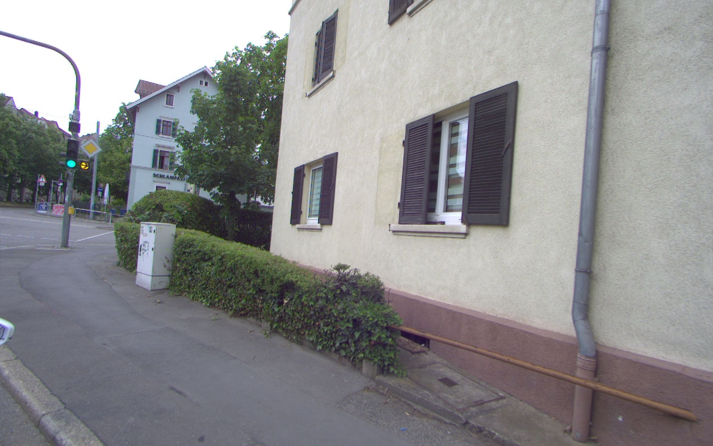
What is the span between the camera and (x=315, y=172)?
8.38 m

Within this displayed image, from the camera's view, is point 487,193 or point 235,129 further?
point 235,129

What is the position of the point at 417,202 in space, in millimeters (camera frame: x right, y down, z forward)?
(756, -371, 4639)

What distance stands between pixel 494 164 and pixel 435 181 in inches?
46.7

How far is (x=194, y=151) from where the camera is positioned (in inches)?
440

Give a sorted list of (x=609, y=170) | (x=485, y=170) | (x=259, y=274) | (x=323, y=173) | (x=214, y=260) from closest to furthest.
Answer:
(x=609, y=170)
(x=485, y=170)
(x=259, y=274)
(x=214, y=260)
(x=323, y=173)

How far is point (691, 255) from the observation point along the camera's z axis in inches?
89.2

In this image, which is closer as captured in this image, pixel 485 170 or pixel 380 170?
pixel 485 170

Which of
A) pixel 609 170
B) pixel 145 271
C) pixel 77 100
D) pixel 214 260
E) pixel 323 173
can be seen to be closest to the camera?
pixel 609 170

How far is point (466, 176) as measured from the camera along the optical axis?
13.1 feet

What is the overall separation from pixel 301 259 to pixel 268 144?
24.9ft

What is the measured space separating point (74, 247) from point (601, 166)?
13667 mm

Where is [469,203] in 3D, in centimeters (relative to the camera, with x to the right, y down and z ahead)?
(117, -30, 383)

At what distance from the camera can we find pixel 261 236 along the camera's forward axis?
42.5 feet

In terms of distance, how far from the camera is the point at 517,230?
11.0 ft

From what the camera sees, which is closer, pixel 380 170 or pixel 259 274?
pixel 259 274

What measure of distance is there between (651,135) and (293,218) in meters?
7.18

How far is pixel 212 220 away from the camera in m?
11.4

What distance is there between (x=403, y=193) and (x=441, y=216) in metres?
0.68

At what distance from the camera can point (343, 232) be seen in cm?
640

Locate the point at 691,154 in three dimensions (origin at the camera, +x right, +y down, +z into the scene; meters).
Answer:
(2.09, -0.47, 2.30)

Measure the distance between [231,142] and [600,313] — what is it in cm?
1051

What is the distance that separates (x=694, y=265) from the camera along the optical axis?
226 cm
